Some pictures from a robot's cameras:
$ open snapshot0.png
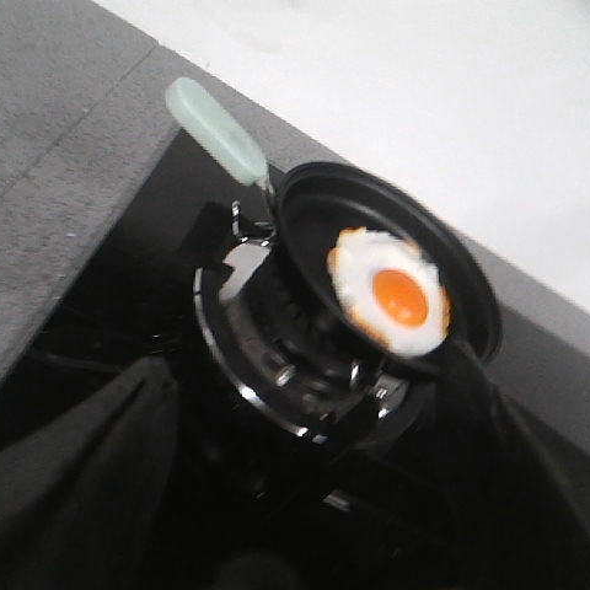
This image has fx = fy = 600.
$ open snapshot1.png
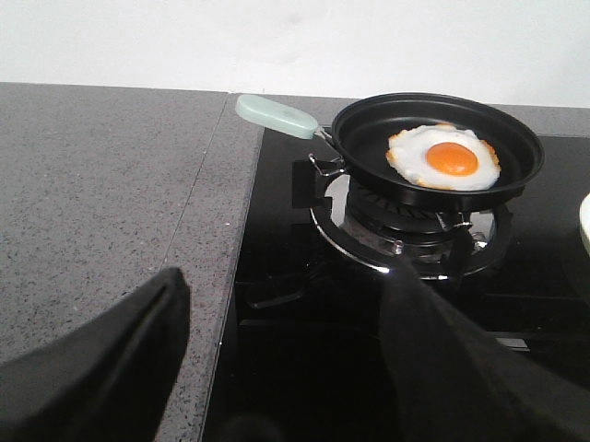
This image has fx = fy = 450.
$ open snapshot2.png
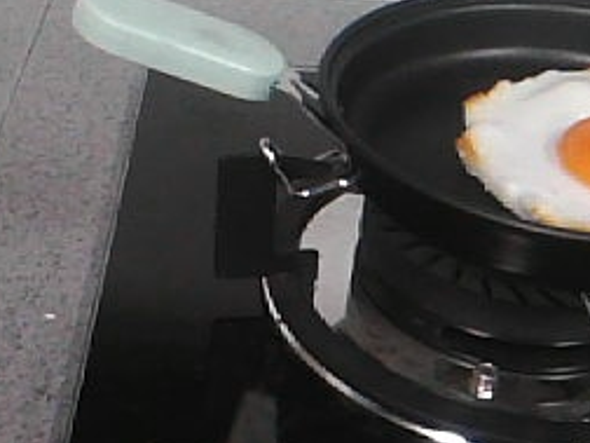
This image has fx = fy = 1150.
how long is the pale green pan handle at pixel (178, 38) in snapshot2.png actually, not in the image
Approx. 7.2 cm.
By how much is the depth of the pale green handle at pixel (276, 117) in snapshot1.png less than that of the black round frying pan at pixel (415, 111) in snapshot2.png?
6.3 cm.
